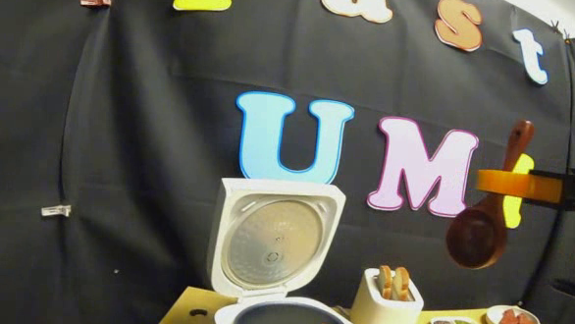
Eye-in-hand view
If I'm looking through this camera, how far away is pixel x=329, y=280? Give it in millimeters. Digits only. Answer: 885
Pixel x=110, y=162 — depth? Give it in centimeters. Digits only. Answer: 80.4
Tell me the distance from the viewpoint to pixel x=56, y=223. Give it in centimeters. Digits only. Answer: 69.7
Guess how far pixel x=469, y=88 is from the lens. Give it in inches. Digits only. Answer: 35.1
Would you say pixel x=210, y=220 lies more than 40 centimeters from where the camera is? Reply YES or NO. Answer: YES
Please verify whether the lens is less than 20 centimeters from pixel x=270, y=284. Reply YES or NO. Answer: NO
